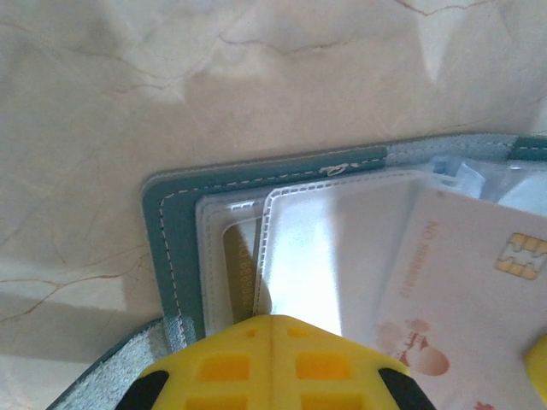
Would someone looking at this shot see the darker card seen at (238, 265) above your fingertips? yes
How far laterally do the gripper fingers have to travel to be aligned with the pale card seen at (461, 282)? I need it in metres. right 0.046
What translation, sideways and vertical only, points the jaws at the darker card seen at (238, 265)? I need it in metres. left 0.008, up 0.025
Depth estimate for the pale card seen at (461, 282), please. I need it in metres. 0.080
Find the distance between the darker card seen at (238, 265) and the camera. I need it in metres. 0.079
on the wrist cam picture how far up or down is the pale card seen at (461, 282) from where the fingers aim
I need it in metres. up 0.021
